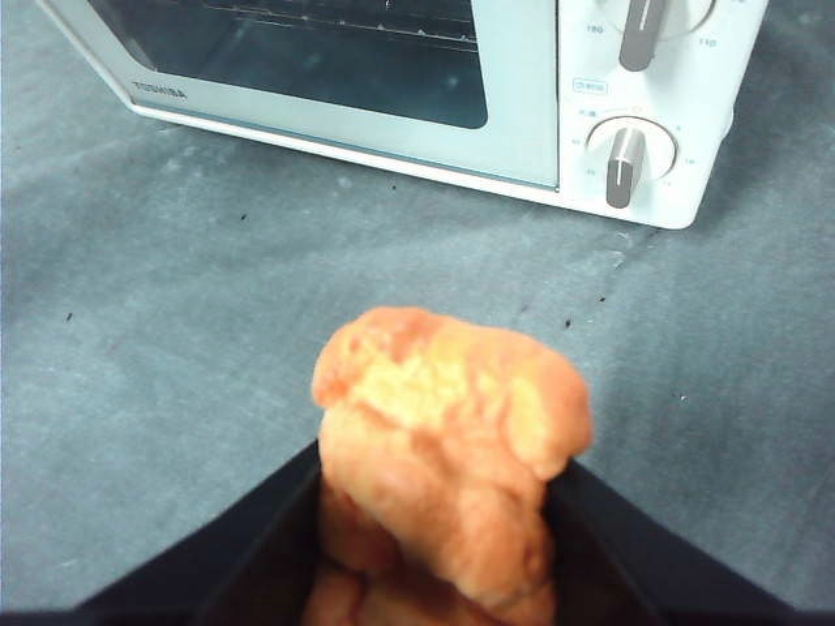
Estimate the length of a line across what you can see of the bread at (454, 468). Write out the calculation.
Actual size ≈ 4.1 cm
Opposite edges: (322, 466), (560, 470)
Size in the image = √((560 - 322)² + (470 - 466)²) = 238 px
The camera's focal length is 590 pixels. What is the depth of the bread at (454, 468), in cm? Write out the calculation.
Distance from the camera = focal length · actual size / size in the image = 590 · 4.1 / 238 = 10.2 cm
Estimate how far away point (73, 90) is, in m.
0.47
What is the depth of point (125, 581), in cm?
7.3
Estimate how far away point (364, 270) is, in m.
0.34
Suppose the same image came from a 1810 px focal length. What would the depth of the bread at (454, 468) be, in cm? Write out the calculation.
Distance from the camera = focal length · actual size / size in the image = 1810 · 4.1 / 238 = 31.2 cm
